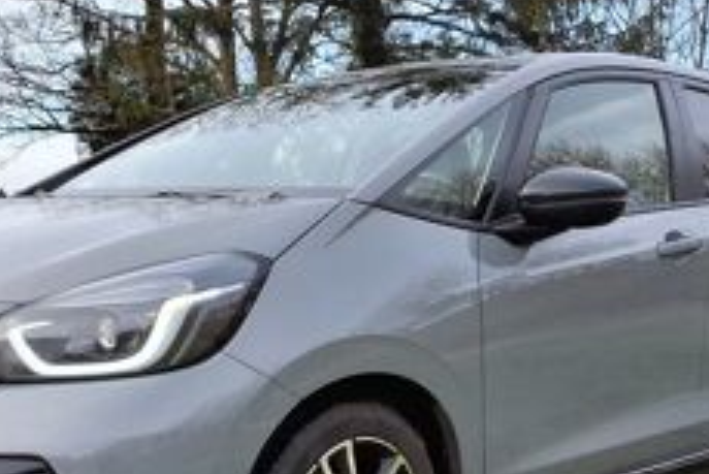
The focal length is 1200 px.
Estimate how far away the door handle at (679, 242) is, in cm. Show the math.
Edges: (656, 246), (702, 245)
Real span ~ 13.5 cm
Span in the image = sqrt((702 - 656)**2 + (246 - 245)**2) = 46 px
Depth = focal length * real span / span in the image = 1200 * 13.5 / 46 = 352.2 cm
